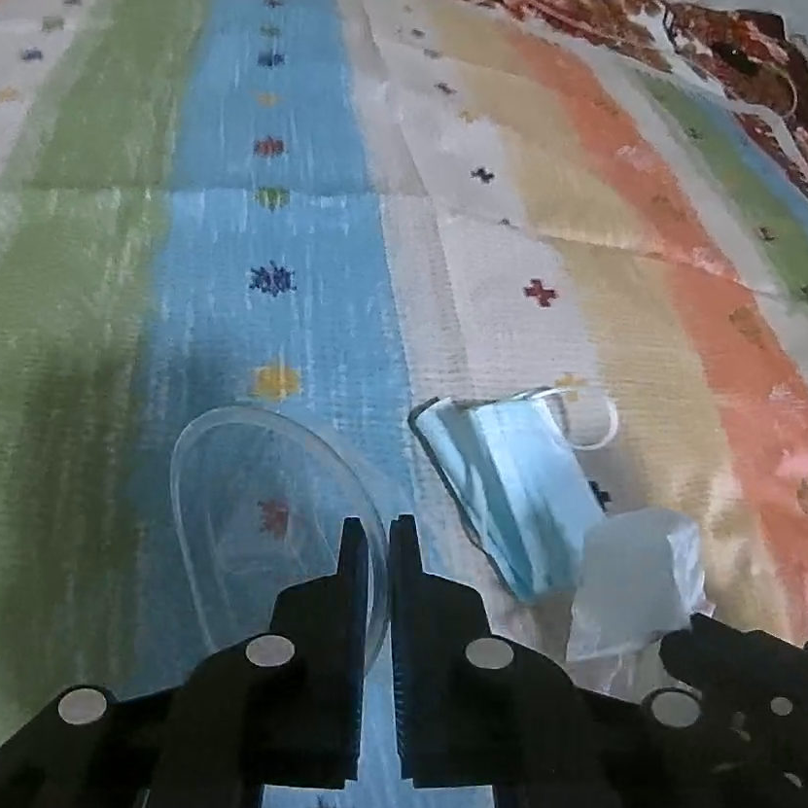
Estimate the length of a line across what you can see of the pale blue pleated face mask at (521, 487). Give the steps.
Physical size ≈ 8.3 cm
Endpoints: (512, 397), (533, 600)
Size in pixels = √((533 − 512)² + (600 − 397)²) = 204 px
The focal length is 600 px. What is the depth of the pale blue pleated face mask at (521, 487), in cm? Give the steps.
Depth = focal length × physical size / size in pixels = 600 × 8.3 / 204 = 24.4 cm
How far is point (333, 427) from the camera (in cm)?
24.8
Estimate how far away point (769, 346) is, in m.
0.378
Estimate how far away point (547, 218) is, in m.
0.372
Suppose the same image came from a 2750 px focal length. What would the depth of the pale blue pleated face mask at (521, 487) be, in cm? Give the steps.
Depth = focal length × physical size / size in pixels = 2750 × 8.3 / 204 = 111.9 cm
